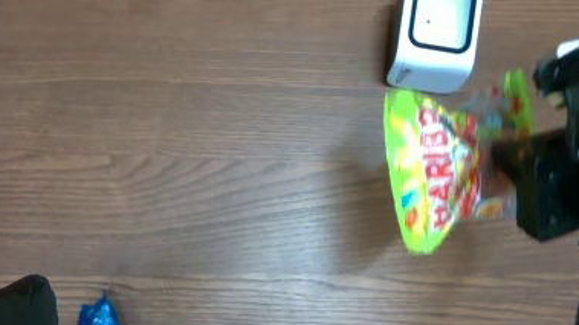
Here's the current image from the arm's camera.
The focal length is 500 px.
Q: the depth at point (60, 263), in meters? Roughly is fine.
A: 0.50 m.
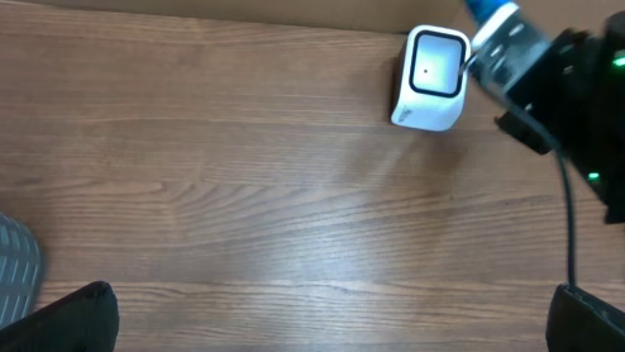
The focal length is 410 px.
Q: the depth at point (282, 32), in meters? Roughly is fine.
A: 0.62 m.
